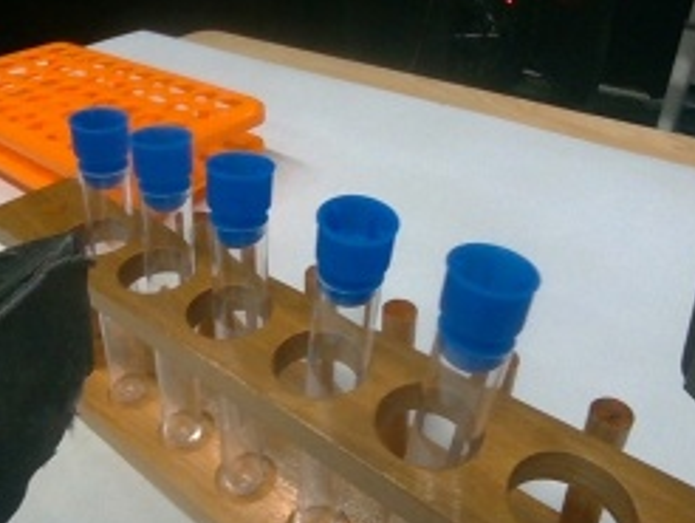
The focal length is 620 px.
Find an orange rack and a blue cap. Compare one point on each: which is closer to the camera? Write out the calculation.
Orange rack: at (1, 100), depth ≈ 40.6 cm
Blue cap: at (357, 219), depth ≈ 12.7 cm
Compare the depths: 12.7 < 40.6
Closer to the camera: blue cap
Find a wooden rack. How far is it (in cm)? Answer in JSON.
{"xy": [464, 504], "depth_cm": 11.3}
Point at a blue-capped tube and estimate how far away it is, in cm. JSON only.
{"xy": [97, 125], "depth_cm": 17.5}
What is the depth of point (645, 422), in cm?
23.0
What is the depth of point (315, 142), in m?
0.444
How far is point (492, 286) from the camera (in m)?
0.113
